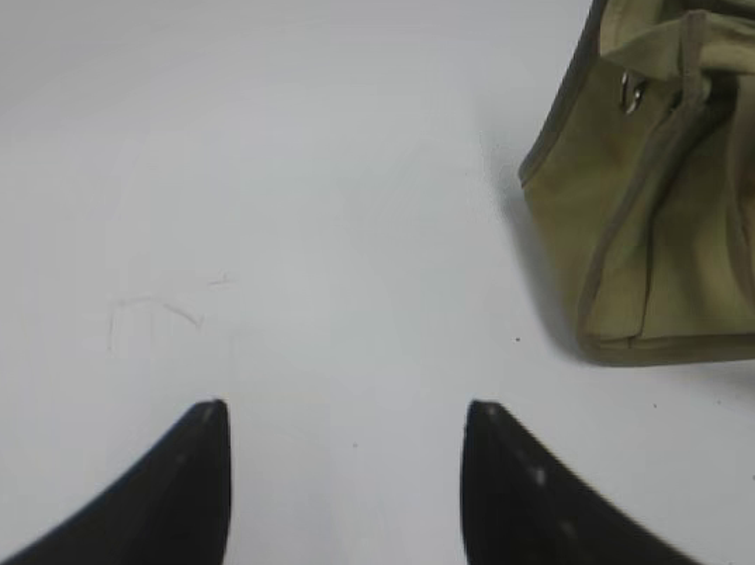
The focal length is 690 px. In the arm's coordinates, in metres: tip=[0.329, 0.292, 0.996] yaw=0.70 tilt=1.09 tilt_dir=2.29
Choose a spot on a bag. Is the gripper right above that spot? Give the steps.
Bag: pixel (650, 172)
Spot straight below the gripper: below the image
Error right in the image ≈ 0.144 m
Error up in the image ≈ 0.202 m
Image right, in the arm's axes = (cos(yaw), sin(yaw)) = (cos(0.70), sin(0.70)) = (0.765, 0.644)
Image up, in the arm's axes = (-sin(yaw), cos(yaw)) = (-0.644, 0.765)
Move = error right × image right + error up × image up = 0.144 × (0.765, 0.644) + 0.202 × (-0.644, 0.765) = (-0.020, 0.247) m
Goal = tip + move = (0.329, 0.292) + (-0.020, 0.247) = (0.309, 0.539) m
Distance to move = √((-0.020)² + 0.247²) = 0.248 m
Lined up (within 0.02 m)? 0.248 ≥ 0.02, so no
